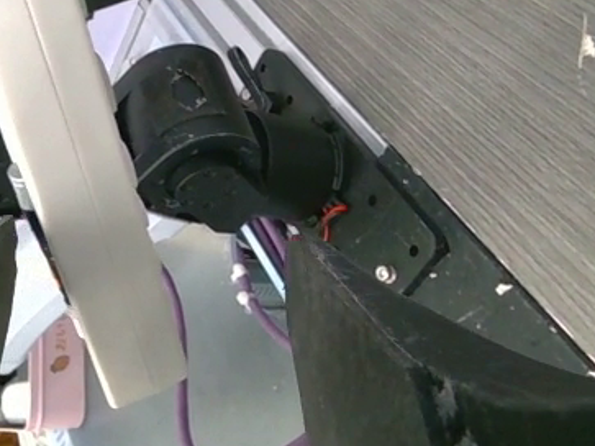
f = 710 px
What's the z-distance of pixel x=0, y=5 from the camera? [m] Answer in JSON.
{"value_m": 0.094}
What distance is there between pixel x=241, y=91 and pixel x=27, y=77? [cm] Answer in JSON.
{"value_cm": 43.5}
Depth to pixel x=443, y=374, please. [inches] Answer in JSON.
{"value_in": 3.2}
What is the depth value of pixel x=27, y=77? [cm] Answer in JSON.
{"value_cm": 9.8}
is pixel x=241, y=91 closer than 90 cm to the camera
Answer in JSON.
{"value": true}
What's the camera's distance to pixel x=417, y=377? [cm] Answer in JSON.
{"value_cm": 7.9}
